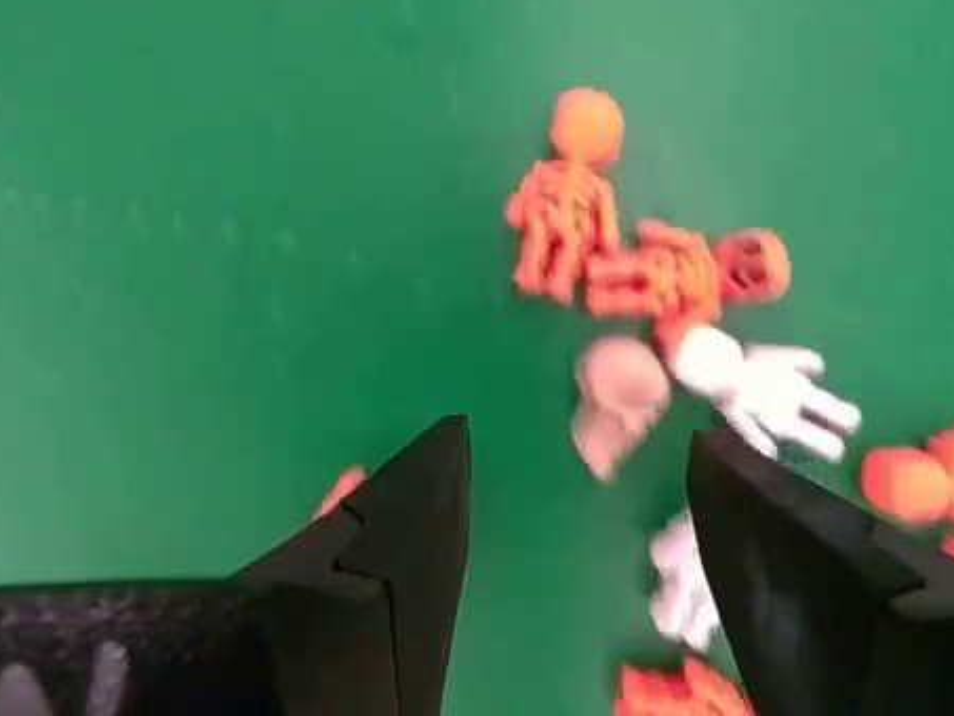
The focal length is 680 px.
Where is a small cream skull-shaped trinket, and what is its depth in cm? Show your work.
Pixel: (620, 371)
Endpoints: (575, 444), (649, 350)
Size in pixels = sqrt((649 - 575)^2 + (444 - 350)^2) = 120 px
Actual size: about 2.3 cm
Depth = focal length * actual size / size in pixels = 680 * 2.3 / 120 = 13.0 cm
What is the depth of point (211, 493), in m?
0.131
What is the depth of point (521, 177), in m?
0.128
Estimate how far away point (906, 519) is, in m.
0.126
